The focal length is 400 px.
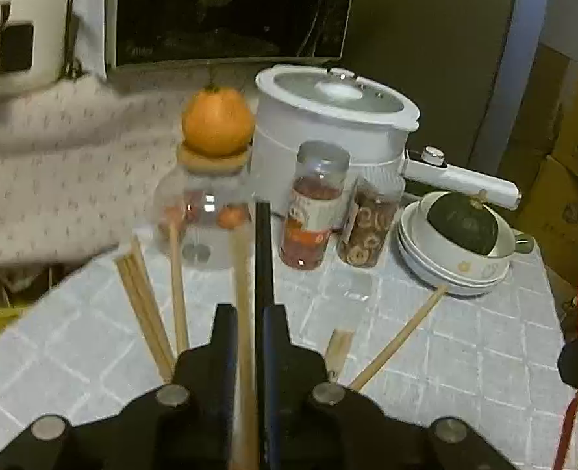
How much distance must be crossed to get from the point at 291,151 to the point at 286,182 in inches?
1.77

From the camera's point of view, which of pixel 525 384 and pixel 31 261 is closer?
pixel 525 384

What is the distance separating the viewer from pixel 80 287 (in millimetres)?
393

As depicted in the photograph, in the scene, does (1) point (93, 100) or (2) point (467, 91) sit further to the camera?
(2) point (467, 91)

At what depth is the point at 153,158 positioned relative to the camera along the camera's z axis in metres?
0.638

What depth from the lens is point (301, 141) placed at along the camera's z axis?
0.479 m

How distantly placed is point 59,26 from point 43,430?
60.8cm

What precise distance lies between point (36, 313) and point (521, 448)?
52.1 cm

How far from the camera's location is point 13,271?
541mm

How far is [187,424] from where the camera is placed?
76 mm

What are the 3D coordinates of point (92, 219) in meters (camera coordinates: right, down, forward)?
(-0.314, -0.023, 0.587)

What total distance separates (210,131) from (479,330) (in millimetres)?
396

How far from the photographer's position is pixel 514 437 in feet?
1.080

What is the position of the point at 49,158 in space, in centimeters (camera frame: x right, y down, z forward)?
(-36.3, -11.4, 52.2)

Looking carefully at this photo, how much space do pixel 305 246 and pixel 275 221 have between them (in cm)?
10.4

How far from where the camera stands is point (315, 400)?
8.2 centimetres

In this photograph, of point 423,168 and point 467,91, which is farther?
point 467,91

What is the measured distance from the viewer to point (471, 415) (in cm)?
35.0

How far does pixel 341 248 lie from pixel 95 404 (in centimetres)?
35.2

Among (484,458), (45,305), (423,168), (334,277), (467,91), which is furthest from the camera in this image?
(467,91)

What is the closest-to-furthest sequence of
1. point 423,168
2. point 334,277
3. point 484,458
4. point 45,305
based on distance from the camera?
point 484,458 → point 45,305 → point 334,277 → point 423,168

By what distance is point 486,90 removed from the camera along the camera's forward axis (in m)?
0.688

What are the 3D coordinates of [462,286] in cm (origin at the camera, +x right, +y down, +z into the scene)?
(22.1, 6.6, 47.1)
